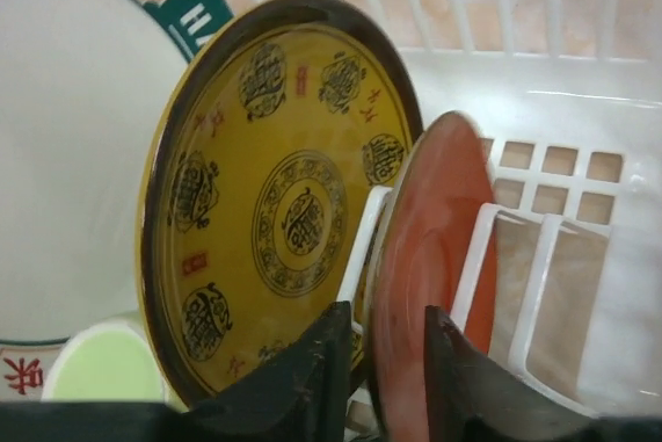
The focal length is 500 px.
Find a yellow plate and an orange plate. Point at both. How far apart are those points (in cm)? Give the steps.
Yellow plate: pixel (288, 131), depth: about 17.1 cm
Orange plate: pixel (442, 193), depth: about 16.9 cm
Difference across the image: about 5.6 cm
Depth difference = 17.1 - 16.9 = 0.2 cm
Total distance = sqrt(difference across the image^2 + depth difference^2) = sqrt(5.6^2 + 0.2^2) = 5.6 cm
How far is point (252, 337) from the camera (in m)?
0.17
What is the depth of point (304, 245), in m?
0.19
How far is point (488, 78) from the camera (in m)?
0.24
